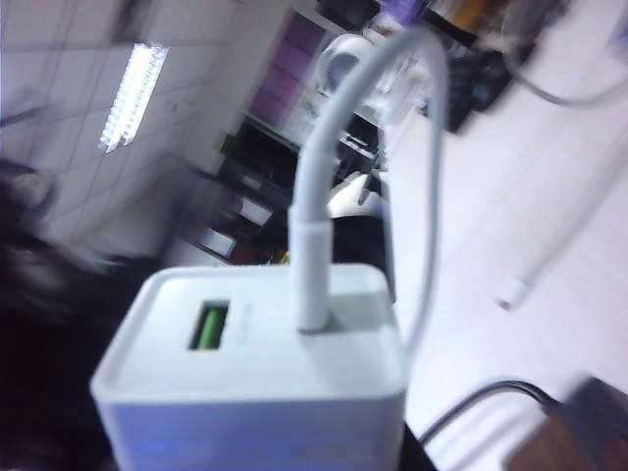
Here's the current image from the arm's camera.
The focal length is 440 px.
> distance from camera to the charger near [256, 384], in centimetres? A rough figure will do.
about 6 centimetres
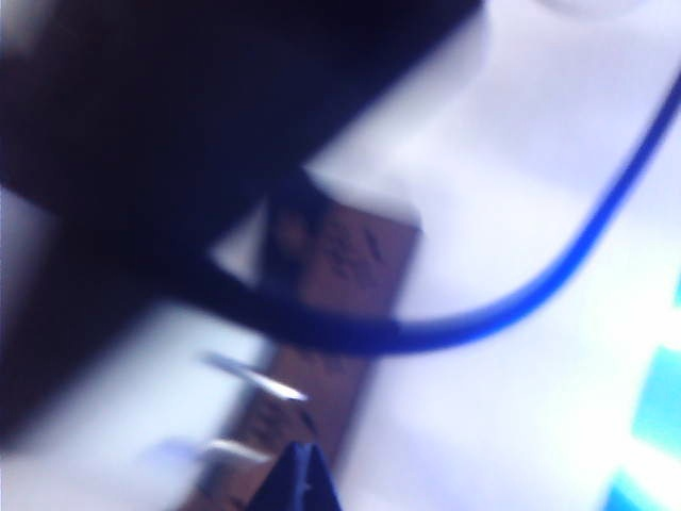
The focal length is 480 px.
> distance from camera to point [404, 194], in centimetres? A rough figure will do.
about 25 centimetres
